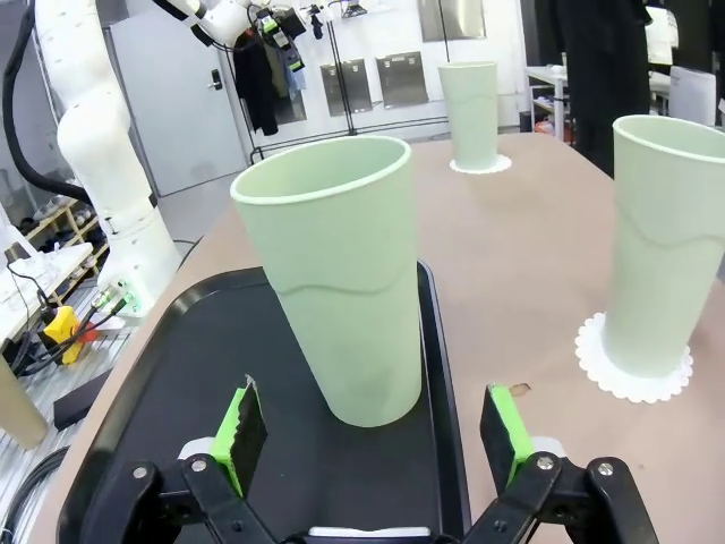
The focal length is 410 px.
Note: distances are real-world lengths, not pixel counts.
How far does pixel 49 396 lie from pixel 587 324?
773mm

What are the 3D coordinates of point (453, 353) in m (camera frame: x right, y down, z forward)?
(0.062, 0.051, 0.292)

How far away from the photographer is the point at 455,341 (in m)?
0.30

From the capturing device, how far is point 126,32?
302.1cm

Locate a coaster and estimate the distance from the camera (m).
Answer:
(637, 388), 0.227 m

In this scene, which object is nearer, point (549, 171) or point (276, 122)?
point (549, 171)

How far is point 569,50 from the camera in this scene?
1.56 metres

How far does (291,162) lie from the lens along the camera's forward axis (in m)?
0.22

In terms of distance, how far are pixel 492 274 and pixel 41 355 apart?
0.76 m

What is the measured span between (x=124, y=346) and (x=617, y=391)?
70.3 centimetres

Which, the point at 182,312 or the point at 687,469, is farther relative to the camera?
the point at 182,312

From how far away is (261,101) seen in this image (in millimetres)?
3463

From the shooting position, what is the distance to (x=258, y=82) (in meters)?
3.36

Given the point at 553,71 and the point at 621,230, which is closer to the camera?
the point at 621,230

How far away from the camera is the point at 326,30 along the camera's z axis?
313.9 centimetres

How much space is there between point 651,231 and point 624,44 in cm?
179.1

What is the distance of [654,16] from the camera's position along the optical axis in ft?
5.74

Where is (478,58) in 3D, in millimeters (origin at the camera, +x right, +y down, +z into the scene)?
(997, -2033, 3257)
